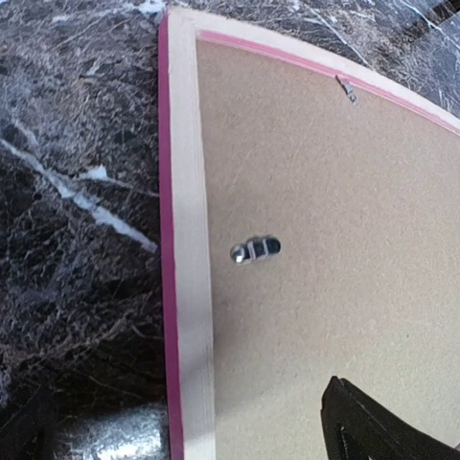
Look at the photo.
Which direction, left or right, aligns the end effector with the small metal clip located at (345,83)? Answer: That's right.
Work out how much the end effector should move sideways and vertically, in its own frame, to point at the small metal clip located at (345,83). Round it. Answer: Move the gripper 11 cm right and 10 cm up.
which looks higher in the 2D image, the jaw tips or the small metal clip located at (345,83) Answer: The small metal clip located at (345,83) is higher in the 2D image.
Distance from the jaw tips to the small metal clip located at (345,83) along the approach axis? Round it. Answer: Roughly 15 cm ahead of the tips.
